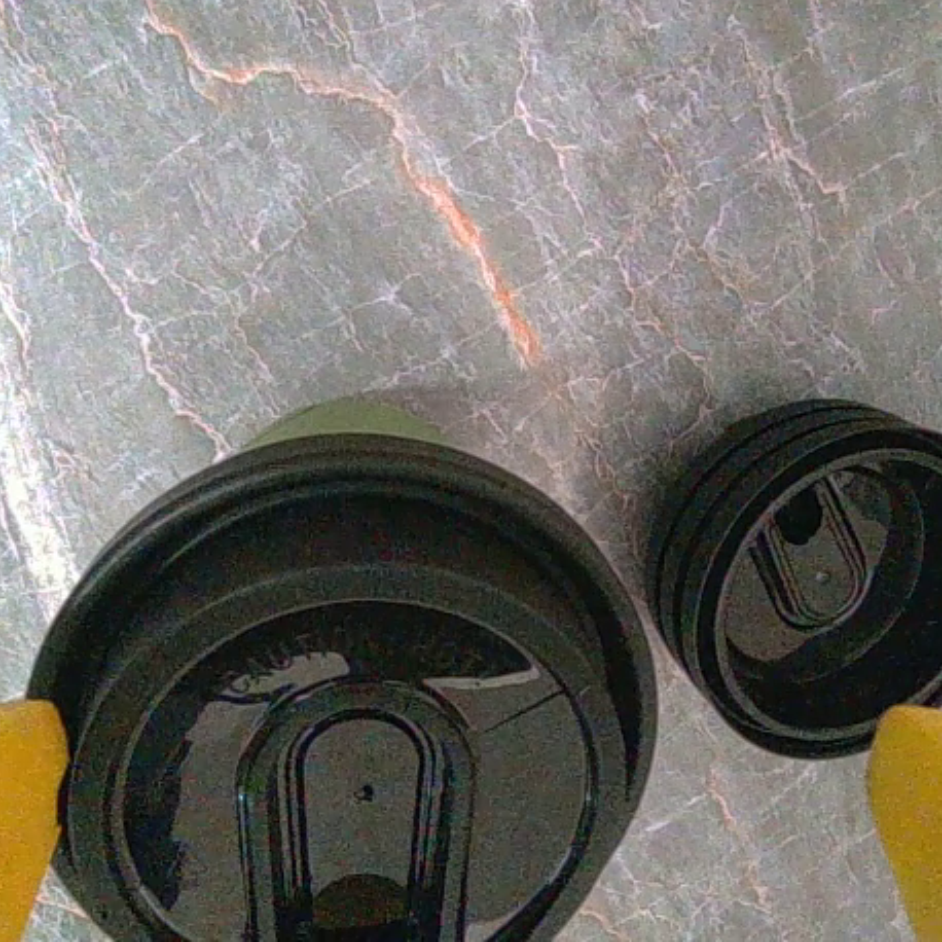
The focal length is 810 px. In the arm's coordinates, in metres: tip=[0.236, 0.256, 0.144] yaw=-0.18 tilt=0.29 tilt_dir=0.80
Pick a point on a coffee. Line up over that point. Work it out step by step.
Coffee: pixel (342, 667)
Going straight down, the gripper lands at: (468, 732)
Offset right in the picture ≈ -0.014 m
Offset up in the picture ≈ 0.010 m
Picture right, in the arm's axes = (cos(yaw), sin(yaw)) = (cos(-0.18), sin(-0.18)) = (0.984, -0.179)
Picture up, in the arm's axes = (-sin(yaw), cos(yaw)) = (0.179, 0.984)
Move = offset right × picture right + offset up × picture up = -0.014 × (0.984, -0.179) + 0.010 × (0.179, 0.984) = (-0.012, 0.012) m
Target = tip + move = (0.236, 0.256) + (-0.012, 0.012) = (0.224, 0.268) m
Distance to move = √((-0.012)² + 0.012²) = 0.017 m
Lined up already (within 0.02 m)? 0.017 < 0.02, so yes
